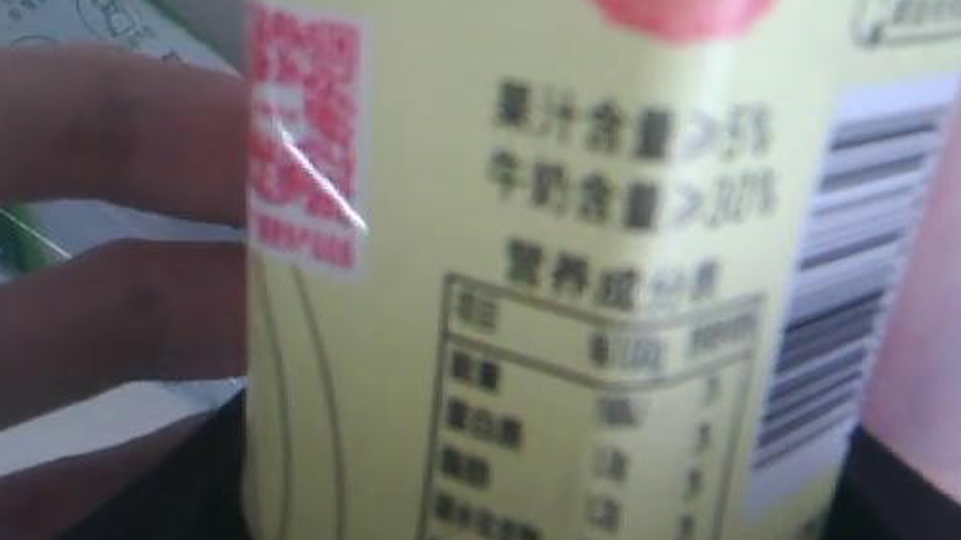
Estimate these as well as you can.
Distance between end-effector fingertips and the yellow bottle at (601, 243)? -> approx. 63 mm
